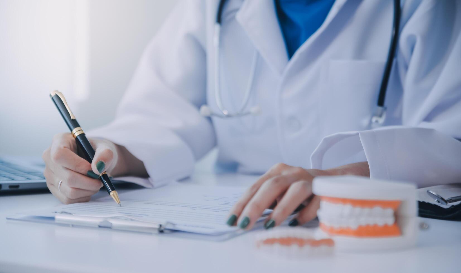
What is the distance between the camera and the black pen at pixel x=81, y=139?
about 0.65 m

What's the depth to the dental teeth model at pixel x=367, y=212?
about 0.45 m

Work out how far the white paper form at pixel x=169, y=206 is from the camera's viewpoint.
about 0.58 m

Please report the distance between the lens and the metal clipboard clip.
about 0.51 m

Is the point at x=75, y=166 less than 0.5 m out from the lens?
no

